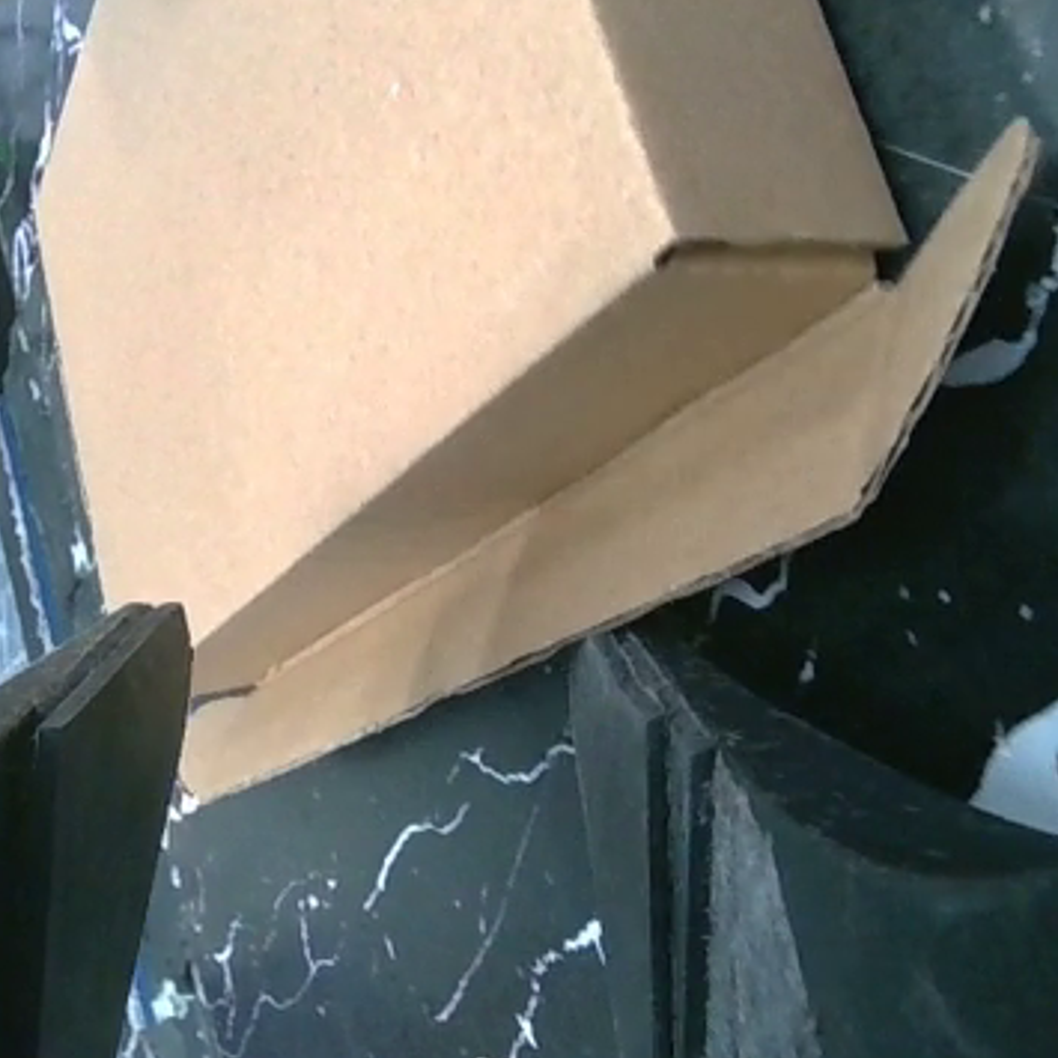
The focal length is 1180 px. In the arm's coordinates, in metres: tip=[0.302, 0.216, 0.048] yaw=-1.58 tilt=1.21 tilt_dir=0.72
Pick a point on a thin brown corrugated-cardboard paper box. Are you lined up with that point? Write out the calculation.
Thin brown corrugated-cardboard paper box: at (469, 216)
Spot straight below the gripper: (502, 609)
Error right in the picture ~ 0.024 m (measured parallel to the ground, though from here the point appears left of the landing spot)
Error up in the picture ~ 0.048 m
Picture right, in the arm's axes = (cos(yaw), sin(yaw)) = (cos(-1.58), sin(-1.58)) = (-0.009, -1.000)
Picture up, in the arm's axes = (-sin(yaw), cos(yaw)) = (1.000, -0.009)
Move = error right * picture right + error up * picture up = 0.024 * (-0.009, -1.000) + 0.048 * (1.000, -0.009) = (0.048, -0.024) m
New position = tip + move = (0.302, 0.216) + (0.048, -0.024) = (0.350, 0.192) m
Length of the move = sqrt(0.048**2 + (-0.024)**2) = 0.054 m
Lined up (within 0.02 m)? 0.054 >= 0.02, so no
